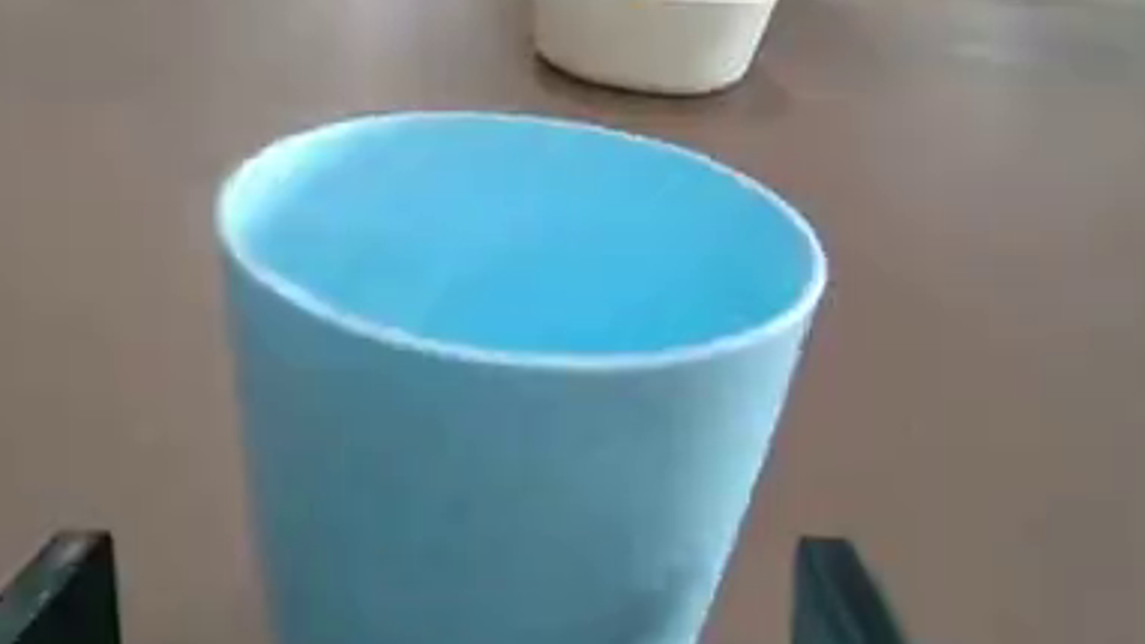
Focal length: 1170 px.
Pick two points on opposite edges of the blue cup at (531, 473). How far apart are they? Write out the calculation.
Physical size ≈ 6.5 cm
Endpoints: (254, 505), (766, 447)
Size in pixels = √((766 − 254)² + (505 − 447)²) = 515 px
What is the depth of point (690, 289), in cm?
16.9
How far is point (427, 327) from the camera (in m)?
0.182
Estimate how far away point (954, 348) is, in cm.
31.5
